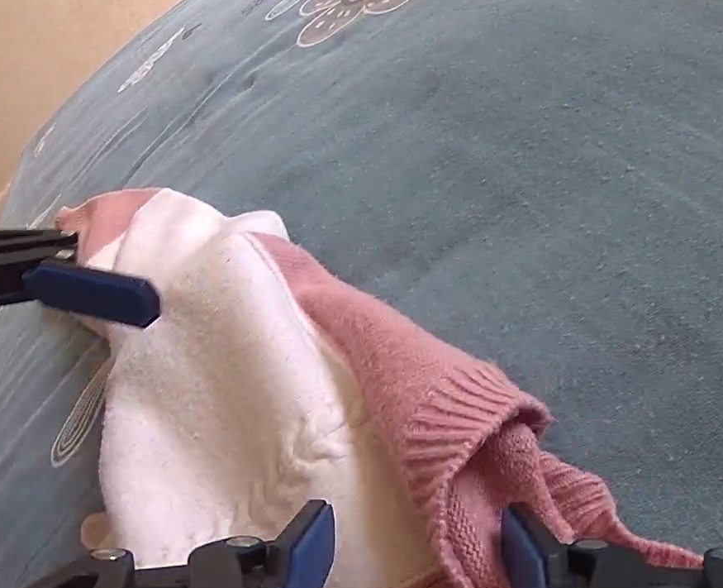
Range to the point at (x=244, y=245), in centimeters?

26.3 cm.

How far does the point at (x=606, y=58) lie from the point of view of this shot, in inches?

10.7 in.

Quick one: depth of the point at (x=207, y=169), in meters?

0.429 m.

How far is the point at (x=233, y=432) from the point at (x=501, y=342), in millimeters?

101 mm.

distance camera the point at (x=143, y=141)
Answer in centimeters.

58.3 cm.

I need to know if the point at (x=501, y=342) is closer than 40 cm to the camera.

Yes.

